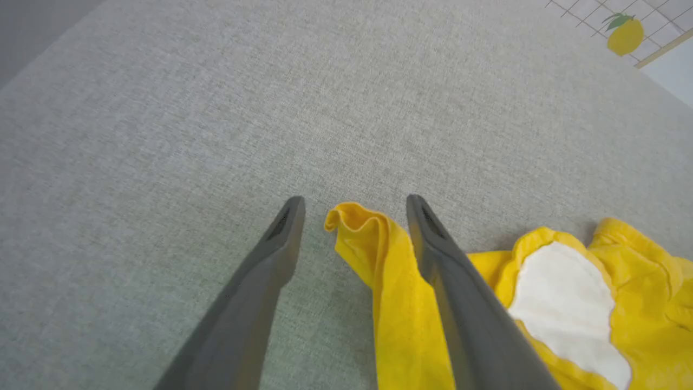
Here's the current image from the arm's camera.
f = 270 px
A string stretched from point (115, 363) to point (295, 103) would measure 15.3 centimeters.
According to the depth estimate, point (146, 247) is 12.3 centimeters from the camera.
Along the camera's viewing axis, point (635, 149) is 20.9 centimeters out.
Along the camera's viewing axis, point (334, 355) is 12.1 centimeters out.
